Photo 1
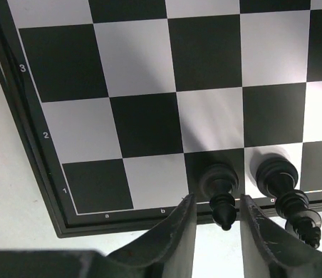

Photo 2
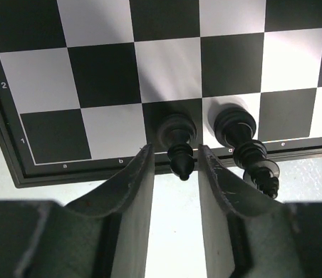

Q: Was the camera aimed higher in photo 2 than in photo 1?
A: no
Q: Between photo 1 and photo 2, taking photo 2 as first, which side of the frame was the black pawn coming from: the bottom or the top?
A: the top
